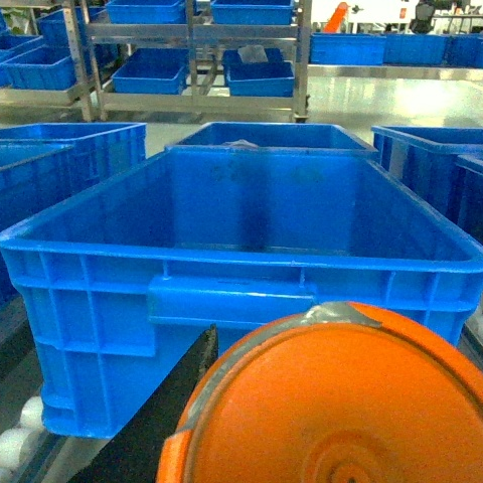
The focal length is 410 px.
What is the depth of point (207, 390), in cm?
8.1
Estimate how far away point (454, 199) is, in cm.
65.8
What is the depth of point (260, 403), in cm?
7.7
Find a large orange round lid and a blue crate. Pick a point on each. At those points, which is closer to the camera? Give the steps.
Large orange round lid: at (321, 430), depth ≈ 7.5 cm
Blue crate: at (229, 238), depth ≈ 67.3 cm
Comparison: 7.5 < 67.3
Closer: large orange round lid
